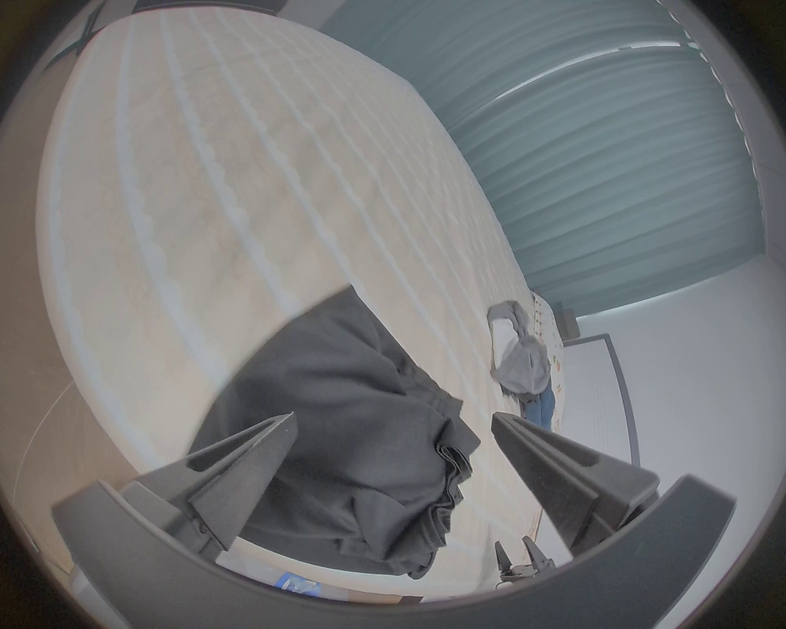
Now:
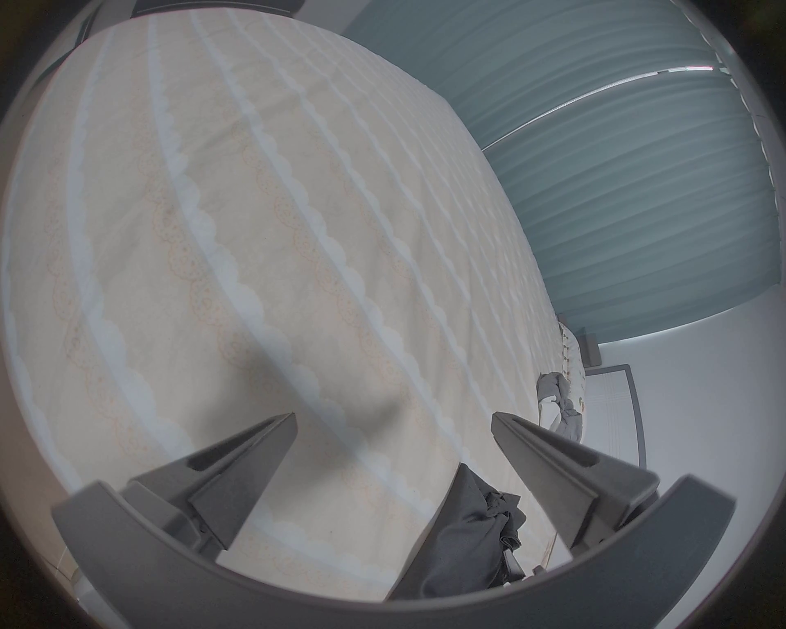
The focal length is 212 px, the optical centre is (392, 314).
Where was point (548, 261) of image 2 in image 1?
[519, 233]
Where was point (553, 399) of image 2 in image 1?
[507, 322]
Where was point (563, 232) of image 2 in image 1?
[532, 203]
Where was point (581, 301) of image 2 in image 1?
[555, 274]
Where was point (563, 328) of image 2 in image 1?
[535, 296]
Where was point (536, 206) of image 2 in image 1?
[505, 179]
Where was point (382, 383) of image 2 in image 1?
[262, 171]
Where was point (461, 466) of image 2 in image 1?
[346, 288]
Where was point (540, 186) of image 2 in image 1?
[507, 160]
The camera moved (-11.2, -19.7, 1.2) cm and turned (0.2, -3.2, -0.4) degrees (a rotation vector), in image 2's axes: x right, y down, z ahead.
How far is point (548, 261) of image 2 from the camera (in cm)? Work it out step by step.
Match in image 1: (519, 233)
Lens distortion: too large to triangulate
Depth ~ 126.7 cm
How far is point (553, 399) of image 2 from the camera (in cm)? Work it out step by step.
Match in image 1: (507, 322)
Lens distortion: too large to triangulate
Depth ~ 44.7 cm
